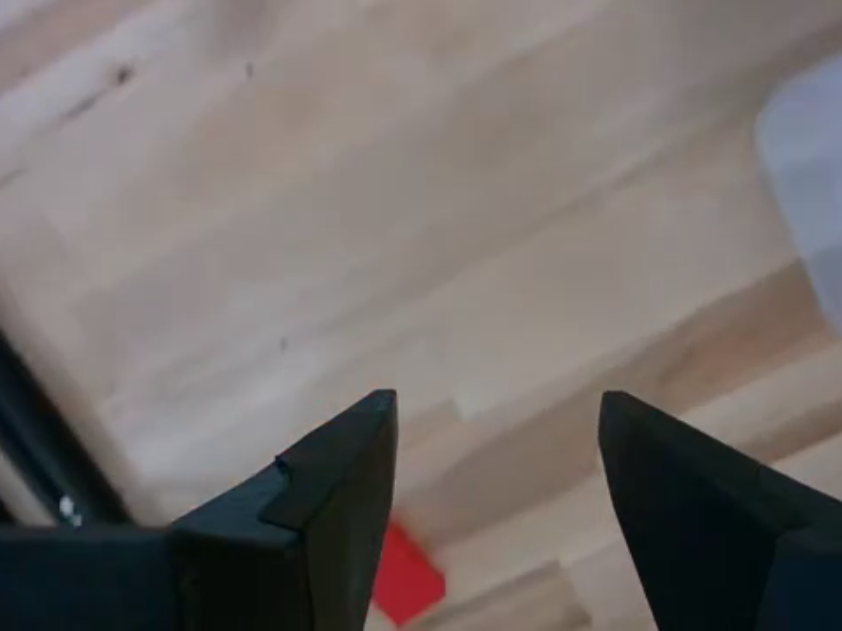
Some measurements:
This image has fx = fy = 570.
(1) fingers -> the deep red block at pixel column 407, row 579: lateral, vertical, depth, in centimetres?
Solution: You'd move 3.5 centimeters to the left, 15.9 centimeters down and 12.1 centimeters forward.
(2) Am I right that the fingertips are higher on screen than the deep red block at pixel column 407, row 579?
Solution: Yes.
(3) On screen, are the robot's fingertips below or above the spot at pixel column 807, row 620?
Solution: In the 2D image, the robot's fingertips are above the spot at pixel column 807, row 620.
